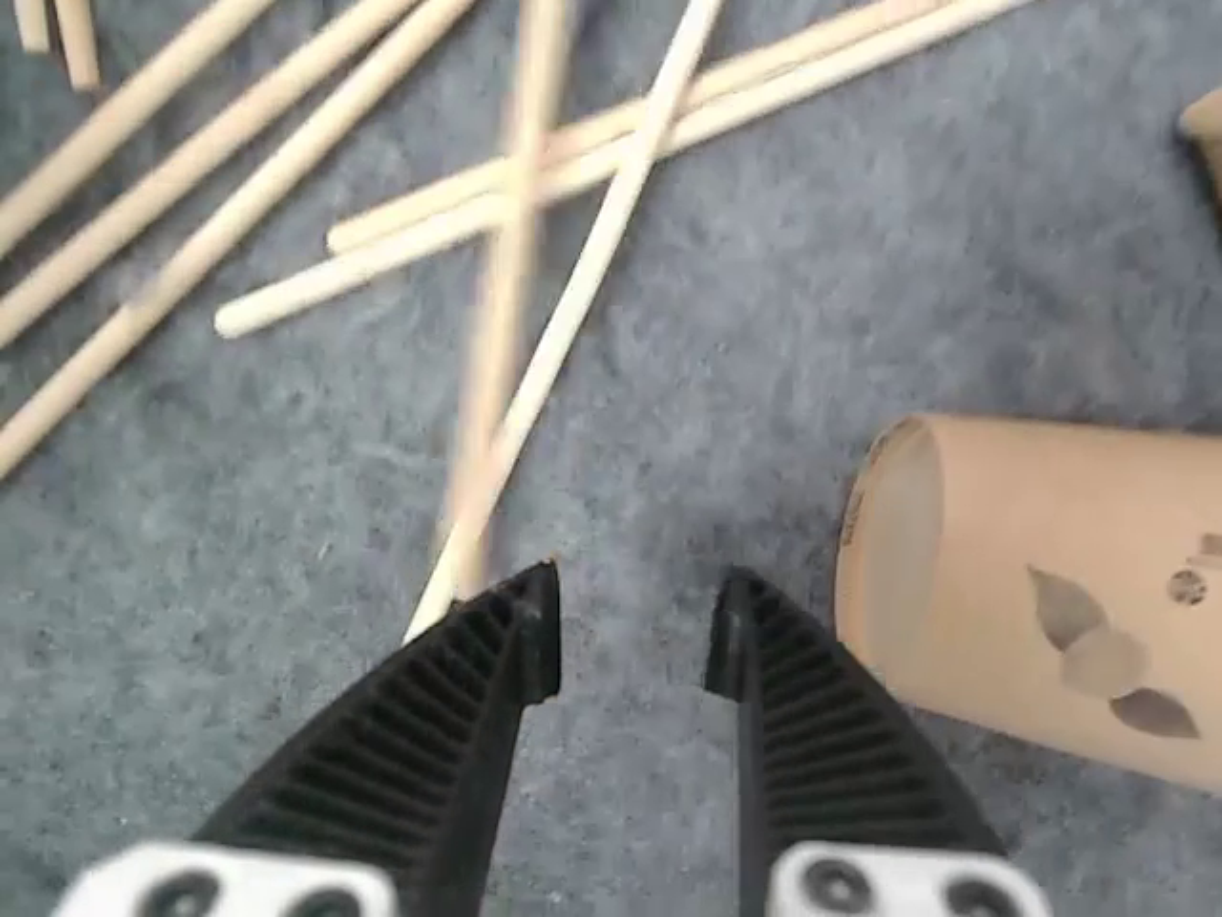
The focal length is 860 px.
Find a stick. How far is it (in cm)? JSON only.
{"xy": [569, 325], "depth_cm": 16.7}
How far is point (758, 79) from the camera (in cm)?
17.3
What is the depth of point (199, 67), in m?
0.157
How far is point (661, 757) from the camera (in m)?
0.187
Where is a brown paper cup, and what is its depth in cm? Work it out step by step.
Position in the image: (1028, 568)
Opposite edges: (1023, 737), (1052, 425)
Size in the image = sqrt((1052 - 1023)^2 + (737 - 425)^2) = 313 px
Physical size ≈ 5.7 cm
Distance from the camera = focal length * physical size / size in the image = 860 * 5.7 / 313 = 15.7 cm
